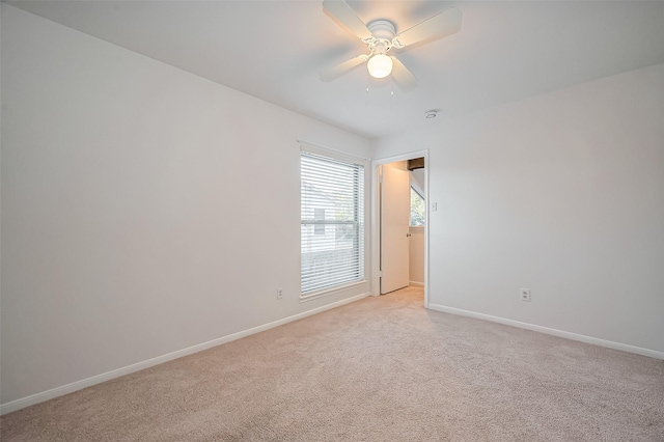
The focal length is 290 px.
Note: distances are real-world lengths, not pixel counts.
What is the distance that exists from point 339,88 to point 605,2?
188 cm

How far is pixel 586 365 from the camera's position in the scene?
2.26 metres

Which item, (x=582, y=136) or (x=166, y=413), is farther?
(x=582, y=136)

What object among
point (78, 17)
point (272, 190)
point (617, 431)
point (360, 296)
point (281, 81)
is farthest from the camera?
point (360, 296)

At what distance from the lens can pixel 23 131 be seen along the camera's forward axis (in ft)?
5.88

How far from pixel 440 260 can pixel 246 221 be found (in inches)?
96.7

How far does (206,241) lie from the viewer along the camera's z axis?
2629 millimetres

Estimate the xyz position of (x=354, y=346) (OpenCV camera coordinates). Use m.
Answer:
(0.20, 1.14, 2.64)

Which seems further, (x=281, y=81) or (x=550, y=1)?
(x=281, y=81)

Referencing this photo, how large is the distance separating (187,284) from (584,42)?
11.8 ft

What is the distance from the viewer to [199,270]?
2576 millimetres

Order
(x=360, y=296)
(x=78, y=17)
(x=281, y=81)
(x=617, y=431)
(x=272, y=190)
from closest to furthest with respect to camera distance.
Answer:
1. (x=617, y=431)
2. (x=78, y=17)
3. (x=281, y=81)
4. (x=272, y=190)
5. (x=360, y=296)

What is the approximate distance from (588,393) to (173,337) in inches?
120

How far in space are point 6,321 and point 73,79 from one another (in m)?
1.58

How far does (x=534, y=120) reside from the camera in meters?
3.00

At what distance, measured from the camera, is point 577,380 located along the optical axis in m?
2.04

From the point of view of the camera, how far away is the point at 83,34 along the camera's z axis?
2.00 m

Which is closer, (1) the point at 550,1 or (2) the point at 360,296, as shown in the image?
(1) the point at 550,1

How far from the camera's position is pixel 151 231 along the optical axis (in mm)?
2305

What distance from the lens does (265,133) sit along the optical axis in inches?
122

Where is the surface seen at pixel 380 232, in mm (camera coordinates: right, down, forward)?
(748, 185, 4488)

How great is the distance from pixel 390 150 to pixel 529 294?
2.47 m

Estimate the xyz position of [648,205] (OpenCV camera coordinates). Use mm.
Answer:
(2670, -127, 2439)
